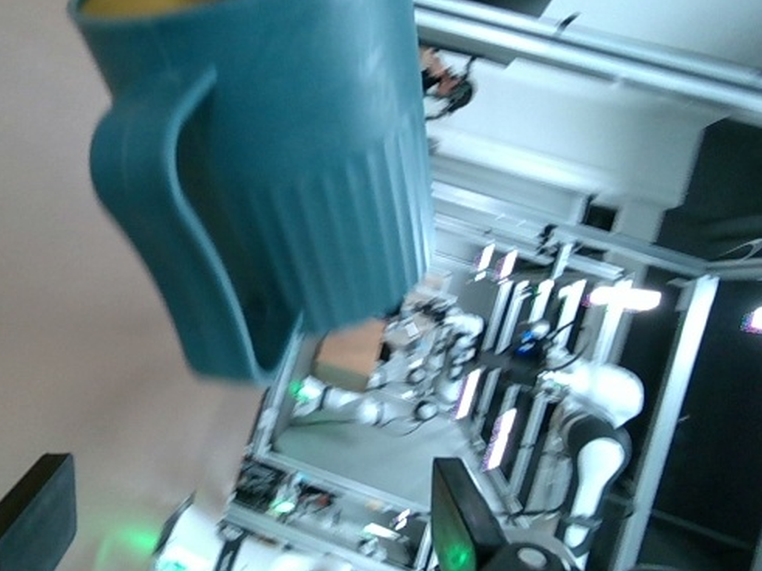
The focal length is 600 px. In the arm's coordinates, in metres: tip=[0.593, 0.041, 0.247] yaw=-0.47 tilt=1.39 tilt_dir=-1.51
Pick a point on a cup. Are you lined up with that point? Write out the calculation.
Cup: at (261, 146)
Going straight down, the gripper lands: left of the image
Error right in the image: about 0.051 m
Error up in the image: about 0.073 m
Image right, in the arm's axes = (cos(yaw), sin(yaw)) = (cos(-0.47), sin(-0.47)) = (0.892, -0.453)
Image up, in the arm's axes = (-sin(yaw), cos(yaw)) = (0.453, 0.892)
Move = error right * image right + error up * image up = 0.051 * (0.892, -0.453) + 0.073 * (0.453, 0.892) = (0.079, 0.042) m
Goal = tip + move = (0.593, 0.041) + (0.079, 0.042) = (0.672, 0.083) m
Length of the move = sqrt(0.079^2 + 0.042^2) = 0.089 m
Lined up (within 0.02 m)? 0.089 >= 0.02, so no
